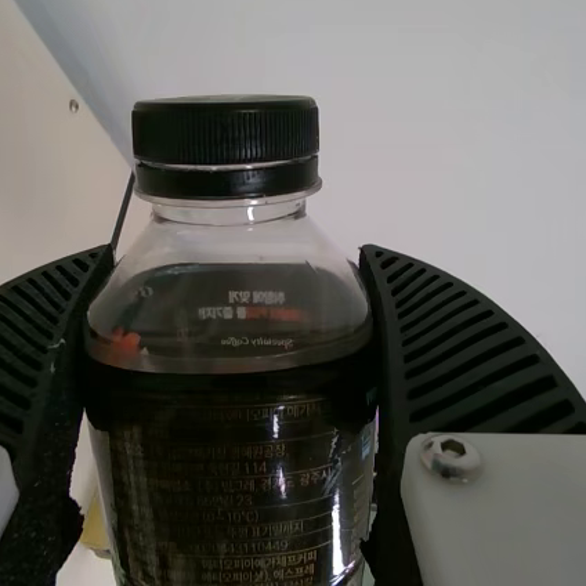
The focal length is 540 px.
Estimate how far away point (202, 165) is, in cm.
9.7
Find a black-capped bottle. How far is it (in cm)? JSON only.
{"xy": [230, 372], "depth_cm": 8.8}
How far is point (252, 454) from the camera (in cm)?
9.0
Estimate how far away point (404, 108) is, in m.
0.610
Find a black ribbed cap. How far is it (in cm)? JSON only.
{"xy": [239, 123], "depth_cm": 9.6}
